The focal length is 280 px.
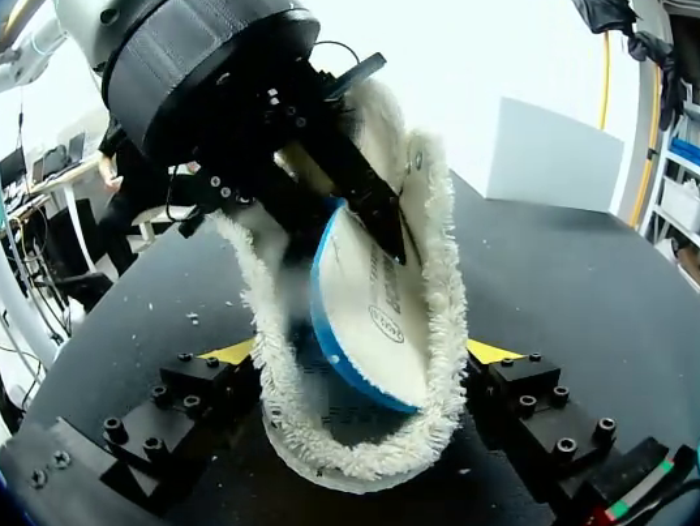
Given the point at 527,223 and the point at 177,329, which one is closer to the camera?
the point at 177,329

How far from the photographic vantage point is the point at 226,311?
15.4cm

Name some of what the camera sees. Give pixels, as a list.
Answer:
- cream fleece-lined shoe (335, 445)

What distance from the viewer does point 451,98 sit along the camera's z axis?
0.420 metres

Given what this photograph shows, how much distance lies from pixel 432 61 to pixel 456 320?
1.245m

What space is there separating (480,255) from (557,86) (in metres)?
1.227

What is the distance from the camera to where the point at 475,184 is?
1.186ft

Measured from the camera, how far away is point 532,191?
321 mm

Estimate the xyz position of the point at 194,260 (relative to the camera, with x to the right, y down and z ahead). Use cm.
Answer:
(-12.6, 0.0, 19.9)

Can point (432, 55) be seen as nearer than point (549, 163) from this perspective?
No

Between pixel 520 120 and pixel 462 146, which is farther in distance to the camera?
pixel 462 146

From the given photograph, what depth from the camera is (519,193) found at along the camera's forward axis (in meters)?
0.325

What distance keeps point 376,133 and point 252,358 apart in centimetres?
11.3

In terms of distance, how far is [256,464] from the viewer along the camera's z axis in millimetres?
83

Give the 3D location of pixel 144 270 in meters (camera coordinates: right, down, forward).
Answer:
(-0.173, 0.010, 0.184)

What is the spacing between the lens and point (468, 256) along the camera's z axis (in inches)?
8.29

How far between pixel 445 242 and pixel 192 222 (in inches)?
5.06

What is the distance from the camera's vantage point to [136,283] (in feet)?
0.556
